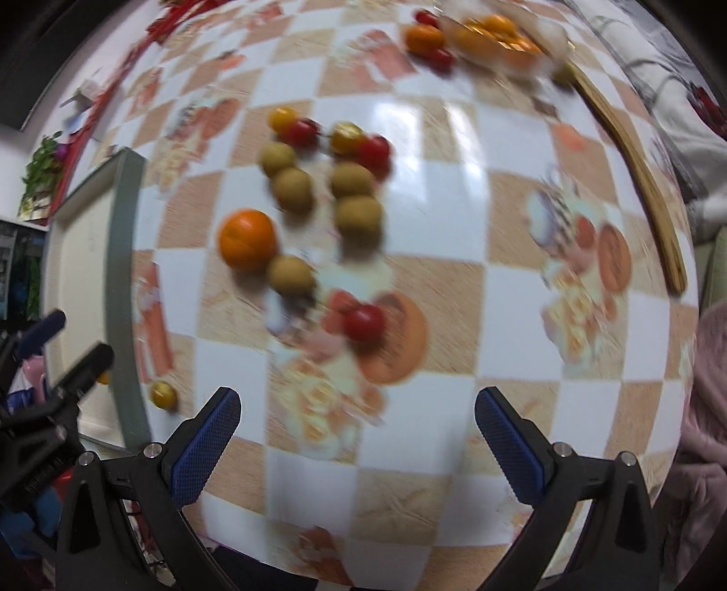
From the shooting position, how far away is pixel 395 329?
16.0cm

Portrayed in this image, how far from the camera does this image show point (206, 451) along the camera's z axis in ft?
0.238

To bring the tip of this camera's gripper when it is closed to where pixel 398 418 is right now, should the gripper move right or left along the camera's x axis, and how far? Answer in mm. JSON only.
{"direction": "right", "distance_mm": 24}

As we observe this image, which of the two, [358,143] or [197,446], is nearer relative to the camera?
[197,446]

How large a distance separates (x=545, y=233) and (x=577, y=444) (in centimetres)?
14.9

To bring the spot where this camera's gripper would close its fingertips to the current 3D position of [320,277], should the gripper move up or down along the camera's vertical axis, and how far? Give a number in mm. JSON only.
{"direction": "up", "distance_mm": 57}

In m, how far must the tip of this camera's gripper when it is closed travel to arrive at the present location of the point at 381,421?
0.044

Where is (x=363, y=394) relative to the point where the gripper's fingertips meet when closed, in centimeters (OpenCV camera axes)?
(0.3, 1.4, 3.2)

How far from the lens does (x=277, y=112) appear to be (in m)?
0.162

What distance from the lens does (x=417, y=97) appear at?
16.5cm

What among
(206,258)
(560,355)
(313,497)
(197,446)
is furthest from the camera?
(206,258)

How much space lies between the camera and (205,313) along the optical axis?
18.1cm

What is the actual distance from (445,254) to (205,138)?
0.760 feet

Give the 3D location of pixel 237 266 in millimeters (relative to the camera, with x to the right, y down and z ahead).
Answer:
(-70, -26, 154)

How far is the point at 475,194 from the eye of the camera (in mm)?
156

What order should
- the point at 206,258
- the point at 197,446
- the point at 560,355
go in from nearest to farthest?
the point at 197,446 → the point at 560,355 → the point at 206,258

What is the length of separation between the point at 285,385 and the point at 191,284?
106 millimetres

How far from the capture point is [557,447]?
2.38 inches

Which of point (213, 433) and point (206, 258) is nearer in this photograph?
point (213, 433)

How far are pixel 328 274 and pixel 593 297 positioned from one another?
180mm

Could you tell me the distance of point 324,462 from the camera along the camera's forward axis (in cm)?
16.3

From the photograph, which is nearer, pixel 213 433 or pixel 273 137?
pixel 213 433

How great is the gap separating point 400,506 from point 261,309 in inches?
6.37

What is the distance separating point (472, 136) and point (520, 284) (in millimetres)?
109

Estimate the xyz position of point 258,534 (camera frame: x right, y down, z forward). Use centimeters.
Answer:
(-8.2, 18.6, 16.6)

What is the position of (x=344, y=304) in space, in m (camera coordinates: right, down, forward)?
(-0.007, -0.004, 0.166)

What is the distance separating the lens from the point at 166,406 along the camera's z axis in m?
0.170
